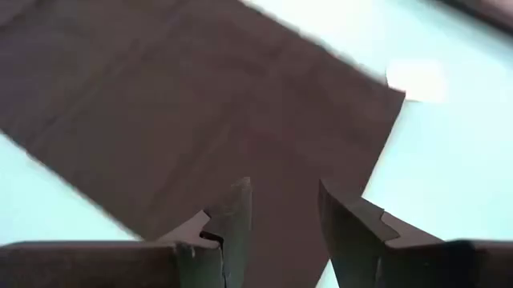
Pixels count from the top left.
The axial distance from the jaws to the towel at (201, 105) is 12.1 cm.
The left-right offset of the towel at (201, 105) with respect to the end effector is 5.8 cm left.
